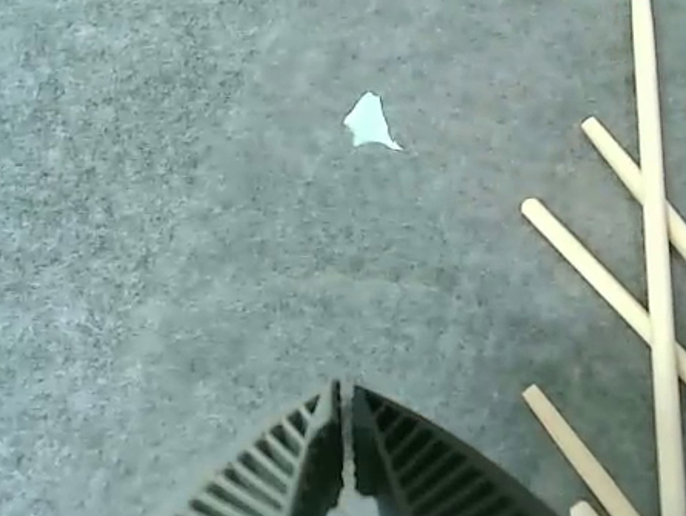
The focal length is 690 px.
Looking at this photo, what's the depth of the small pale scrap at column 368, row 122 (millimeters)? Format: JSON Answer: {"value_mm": 197}
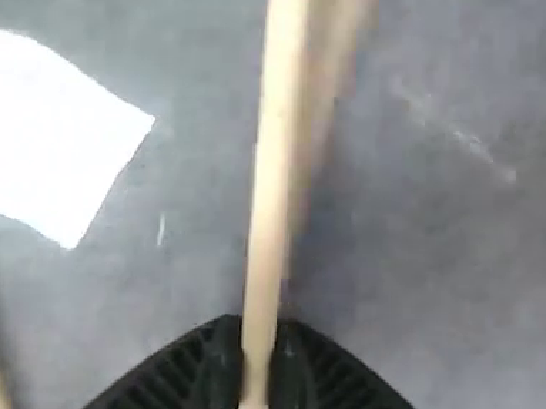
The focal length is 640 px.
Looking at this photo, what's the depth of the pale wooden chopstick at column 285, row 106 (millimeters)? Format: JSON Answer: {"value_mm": 109}
